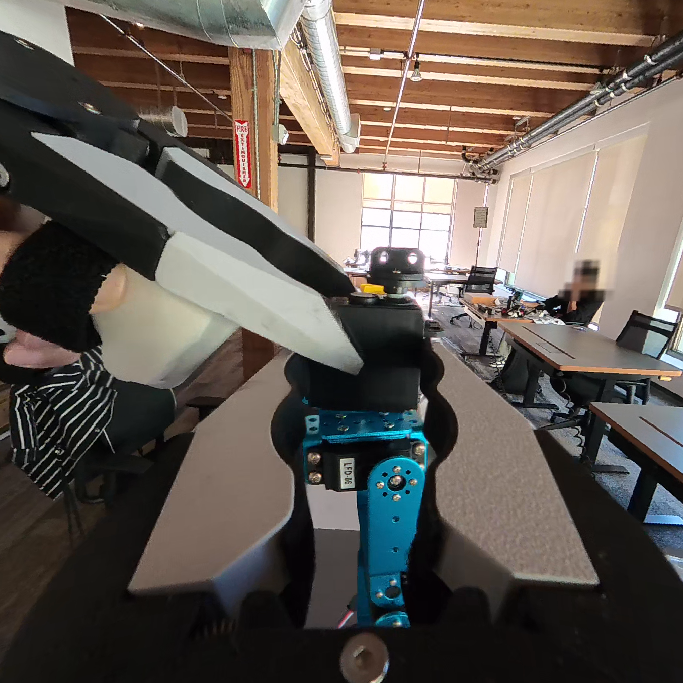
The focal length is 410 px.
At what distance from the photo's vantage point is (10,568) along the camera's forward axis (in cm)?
175.2

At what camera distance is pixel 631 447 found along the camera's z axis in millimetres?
1693

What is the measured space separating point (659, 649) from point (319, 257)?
0.495 feet

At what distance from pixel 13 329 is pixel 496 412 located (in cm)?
18.2

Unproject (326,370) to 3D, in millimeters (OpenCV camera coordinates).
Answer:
(-4, 11, 145)

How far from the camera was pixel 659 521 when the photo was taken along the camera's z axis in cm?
201.1

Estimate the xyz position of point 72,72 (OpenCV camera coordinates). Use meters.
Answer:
(-0.093, -0.093, 0.160)

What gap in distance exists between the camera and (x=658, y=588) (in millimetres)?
55

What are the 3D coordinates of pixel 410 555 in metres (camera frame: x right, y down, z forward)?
(0.031, 0.095, 0.169)

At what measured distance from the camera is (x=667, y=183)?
14.070 ft

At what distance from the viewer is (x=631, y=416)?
71.72 inches

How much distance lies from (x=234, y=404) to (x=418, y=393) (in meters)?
0.072

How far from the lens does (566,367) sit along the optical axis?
2285 mm

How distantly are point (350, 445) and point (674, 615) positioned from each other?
0.409 ft

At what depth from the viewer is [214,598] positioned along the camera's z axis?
0.061m

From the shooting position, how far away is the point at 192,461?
0.086 m
